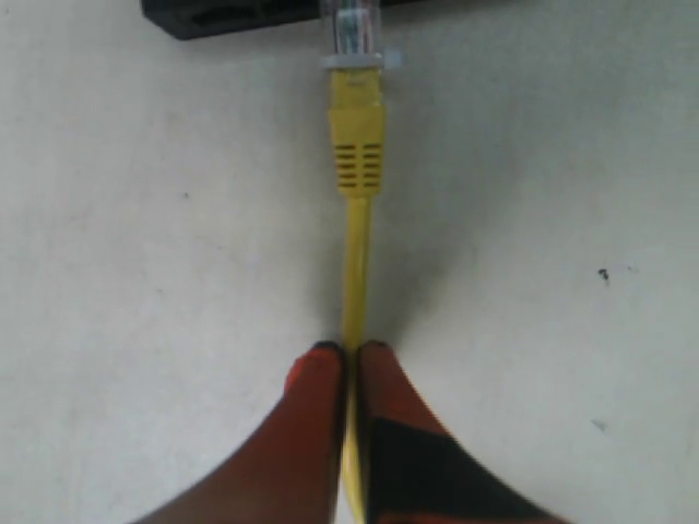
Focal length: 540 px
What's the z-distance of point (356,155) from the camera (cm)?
The depth is 11.4 cm.
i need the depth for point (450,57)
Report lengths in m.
The camera is 0.124 m from point (450,57).
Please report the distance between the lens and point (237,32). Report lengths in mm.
Roughly 123 mm.
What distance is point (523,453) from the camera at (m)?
Roughly 0.139 m from the viewpoint.
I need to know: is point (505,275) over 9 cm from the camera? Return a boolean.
true
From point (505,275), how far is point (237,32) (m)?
It comes to 0.085 m.
